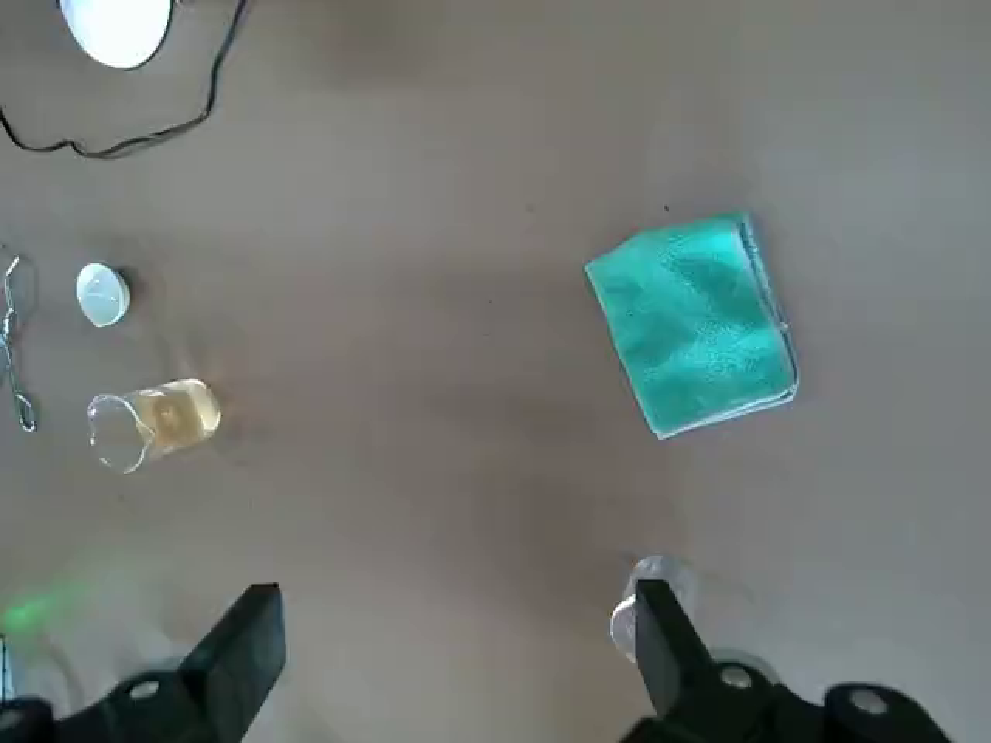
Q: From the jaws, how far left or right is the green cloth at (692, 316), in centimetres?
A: Right: 14.7 centimetres
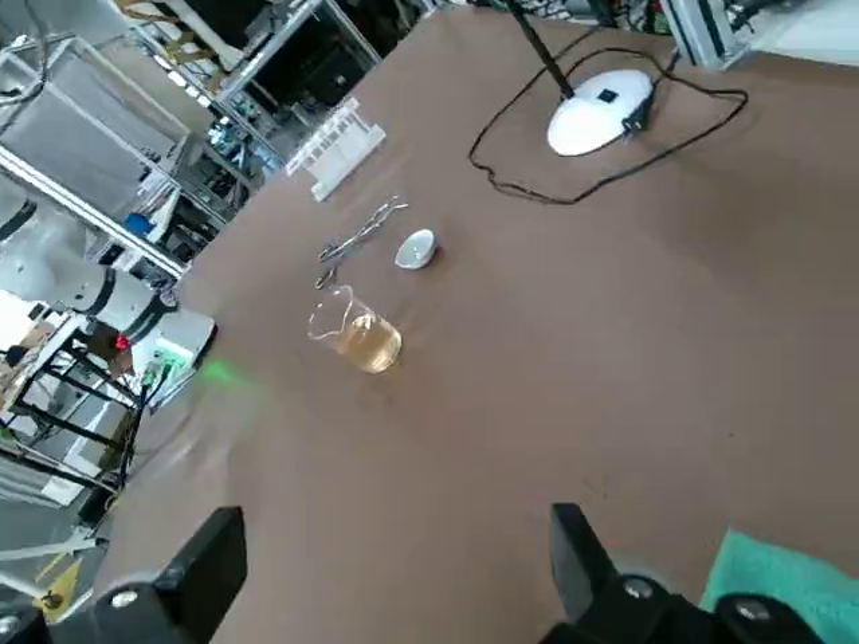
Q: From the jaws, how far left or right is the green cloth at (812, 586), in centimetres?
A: Right: 20.7 centimetres
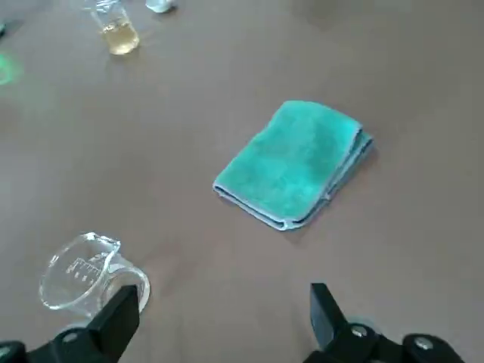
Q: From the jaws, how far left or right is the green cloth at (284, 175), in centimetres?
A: Right: 5.1 centimetres
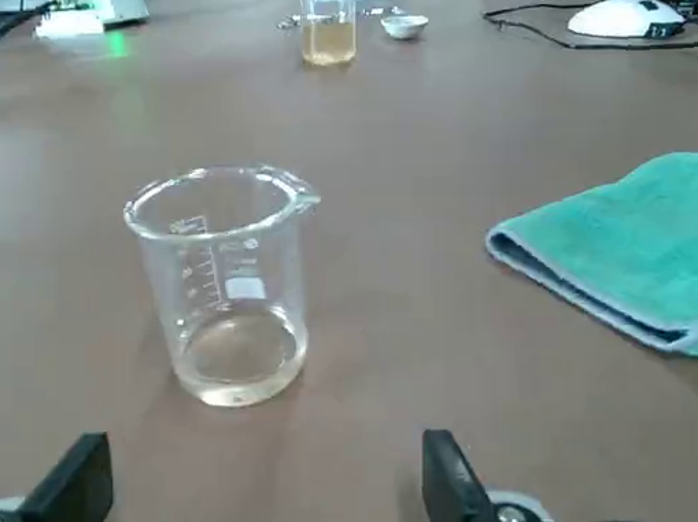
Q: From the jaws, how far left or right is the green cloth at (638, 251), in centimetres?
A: Right: 16.2 centimetres
